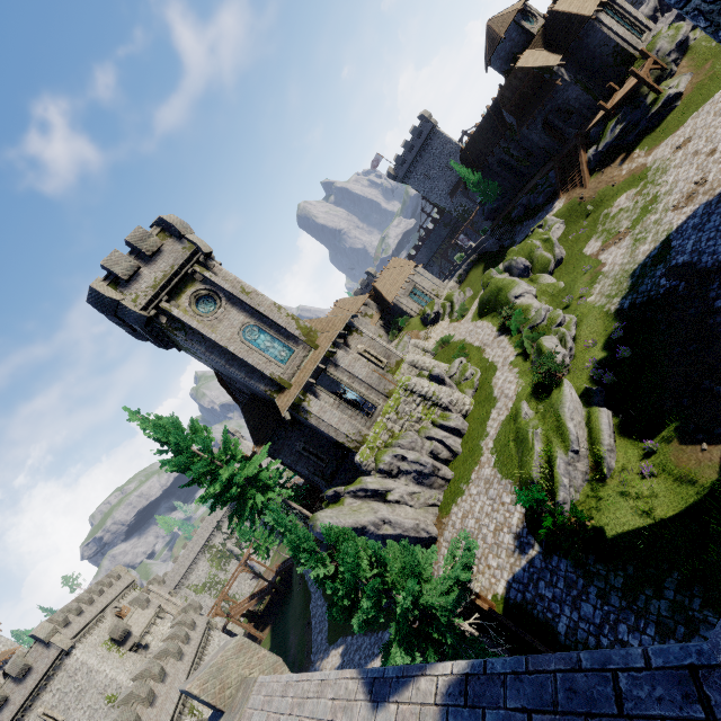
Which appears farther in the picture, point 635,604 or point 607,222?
point 607,222

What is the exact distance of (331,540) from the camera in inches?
508

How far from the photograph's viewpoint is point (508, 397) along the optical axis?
72.8 ft

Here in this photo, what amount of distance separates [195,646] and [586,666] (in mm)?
48888

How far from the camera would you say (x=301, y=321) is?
2602cm

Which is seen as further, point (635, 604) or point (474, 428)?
point (474, 428)

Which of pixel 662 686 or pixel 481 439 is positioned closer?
pixel 662 686

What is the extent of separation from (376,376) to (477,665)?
23184 mm

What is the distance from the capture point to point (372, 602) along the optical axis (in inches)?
464

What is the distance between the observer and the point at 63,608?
4325cm

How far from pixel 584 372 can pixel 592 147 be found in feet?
90.3

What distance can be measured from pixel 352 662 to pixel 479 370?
23.4 metres

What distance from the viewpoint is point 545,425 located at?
17.1 m

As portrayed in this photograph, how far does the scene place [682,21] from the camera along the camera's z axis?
30297 mm

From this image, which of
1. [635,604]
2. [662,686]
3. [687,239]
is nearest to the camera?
[662,686]

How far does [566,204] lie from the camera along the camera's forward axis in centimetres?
3503

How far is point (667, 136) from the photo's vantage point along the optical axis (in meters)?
28.1

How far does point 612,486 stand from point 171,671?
39.6 meters

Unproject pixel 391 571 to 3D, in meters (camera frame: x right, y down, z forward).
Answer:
(1.11, 7.57, 12.92)

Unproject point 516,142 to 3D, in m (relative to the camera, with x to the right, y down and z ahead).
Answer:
(18.94, -26.46, 43.75)

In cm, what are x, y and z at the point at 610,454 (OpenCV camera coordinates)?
(1038, 391, 1500)

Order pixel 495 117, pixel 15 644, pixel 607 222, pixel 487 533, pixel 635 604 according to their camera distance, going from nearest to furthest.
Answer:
pixel 635 604, pixel 487 533, pixel 607 222, pixel 495 117, pixel 15 644

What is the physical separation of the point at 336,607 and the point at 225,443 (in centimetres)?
1198
